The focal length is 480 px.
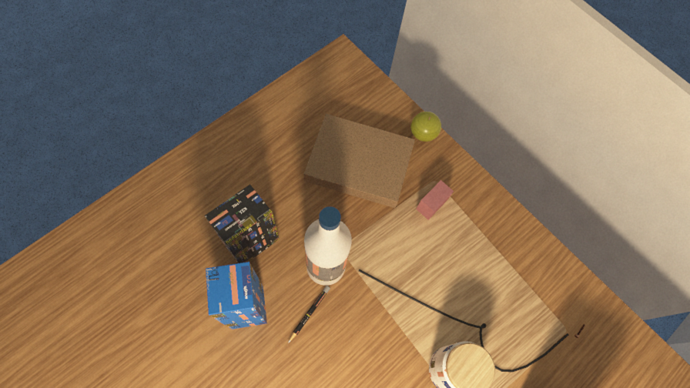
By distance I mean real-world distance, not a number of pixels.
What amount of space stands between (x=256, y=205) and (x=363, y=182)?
9.96 inches

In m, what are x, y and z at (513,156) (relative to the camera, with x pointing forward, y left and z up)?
(1.333, -0.470, 0.104)

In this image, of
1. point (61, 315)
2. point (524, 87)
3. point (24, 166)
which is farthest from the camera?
point (24, 166)

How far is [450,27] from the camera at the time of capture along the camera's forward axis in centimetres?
120.2

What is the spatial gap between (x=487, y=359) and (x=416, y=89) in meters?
0.951

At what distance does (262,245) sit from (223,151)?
240mm

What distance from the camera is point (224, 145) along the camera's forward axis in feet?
3.349

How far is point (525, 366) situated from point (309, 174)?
0.548 metres

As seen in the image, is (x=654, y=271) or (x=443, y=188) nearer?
(x=443, y=188)

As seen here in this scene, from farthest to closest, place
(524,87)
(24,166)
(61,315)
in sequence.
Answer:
(24,166) → (524,87) → (61,315)

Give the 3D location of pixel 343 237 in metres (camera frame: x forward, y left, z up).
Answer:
(0.734, 0.002, -0.067)

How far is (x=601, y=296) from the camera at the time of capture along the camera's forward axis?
0.946 meters

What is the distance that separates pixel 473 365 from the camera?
76.0cm

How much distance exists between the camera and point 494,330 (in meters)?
0.908

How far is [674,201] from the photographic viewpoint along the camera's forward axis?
999 millimetres

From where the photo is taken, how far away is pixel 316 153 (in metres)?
0.983

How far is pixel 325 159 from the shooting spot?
38.55 inches

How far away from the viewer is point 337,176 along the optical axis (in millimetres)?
967

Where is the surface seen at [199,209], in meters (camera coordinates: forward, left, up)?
(0.965, 0.293, -0.032)

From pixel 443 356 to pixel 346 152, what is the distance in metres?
0.436

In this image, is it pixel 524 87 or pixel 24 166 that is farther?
pixel 24 166

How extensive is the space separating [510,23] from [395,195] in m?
0.467
